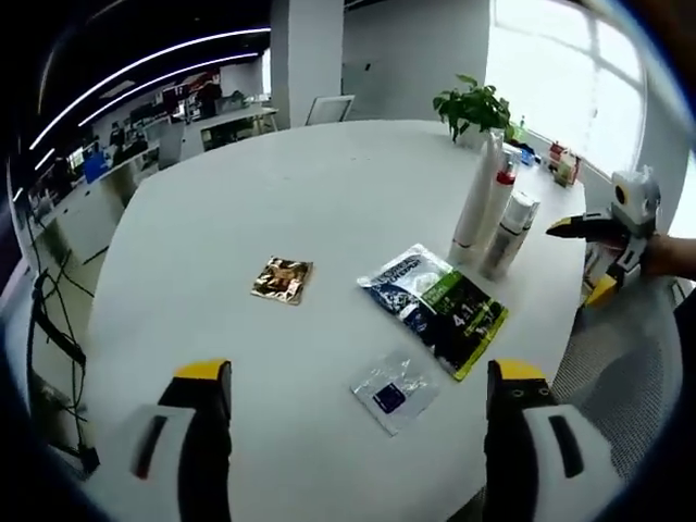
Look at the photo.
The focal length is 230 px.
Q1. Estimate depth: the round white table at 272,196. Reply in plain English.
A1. The round white table at 272,196 appears at a camera distance of 42.9 centimetres.

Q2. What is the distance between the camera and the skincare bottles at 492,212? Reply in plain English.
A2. From the lens, the skincare bottles at 492,212 is about 25.5 centimetres away.

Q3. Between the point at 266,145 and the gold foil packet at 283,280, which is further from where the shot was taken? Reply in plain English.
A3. Of the gold foil packet at 283,280 and the point at 266,145, the camera is farther from the point at 266,145.

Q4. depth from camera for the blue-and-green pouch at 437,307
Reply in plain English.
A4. The distance between the lens and the blue-and-green pouch at 437,307 is 24.4 centimetres.

